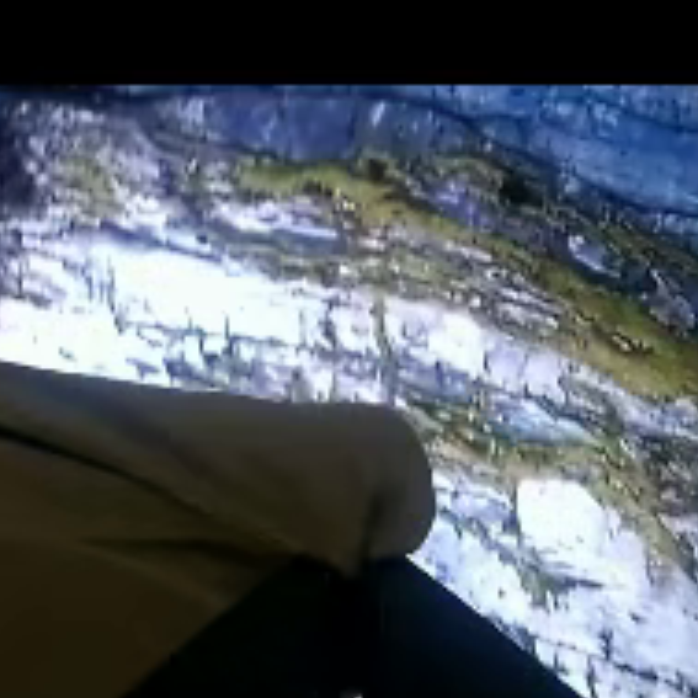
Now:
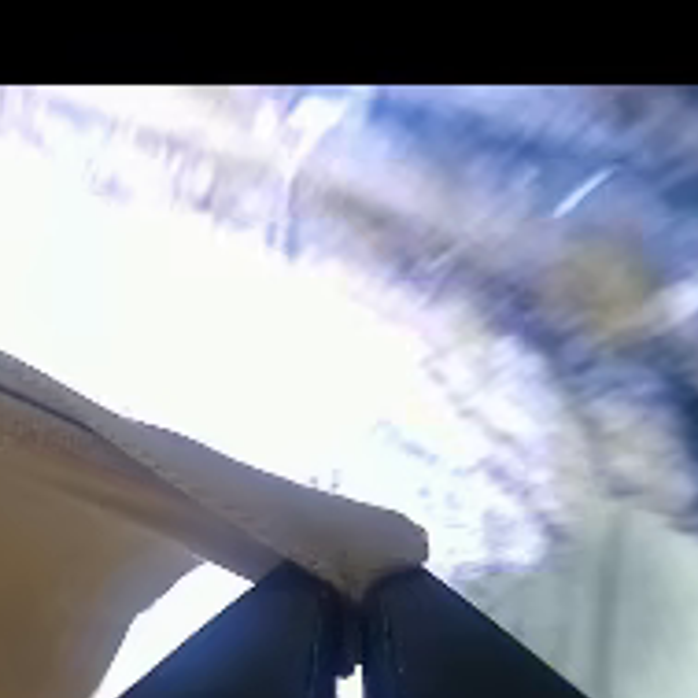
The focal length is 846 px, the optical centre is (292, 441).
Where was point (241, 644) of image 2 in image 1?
on the gripper
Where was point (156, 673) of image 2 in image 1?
on the gripper
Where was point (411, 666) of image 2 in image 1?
on the gripper
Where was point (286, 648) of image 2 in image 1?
on the gripper
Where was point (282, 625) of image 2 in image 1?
on the gripper
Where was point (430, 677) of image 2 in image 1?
on the gripper
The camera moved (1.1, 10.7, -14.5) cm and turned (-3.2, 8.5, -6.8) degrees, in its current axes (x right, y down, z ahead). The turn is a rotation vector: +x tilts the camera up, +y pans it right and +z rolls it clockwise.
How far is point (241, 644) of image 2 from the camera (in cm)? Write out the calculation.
In image 1: it moves with the camera, so can't triangulate
Depth ≈ 11.3 cm
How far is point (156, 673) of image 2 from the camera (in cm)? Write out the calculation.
In image 1: it moves with the camera, so can't triangulate
Depth ≈ 10.3 cm
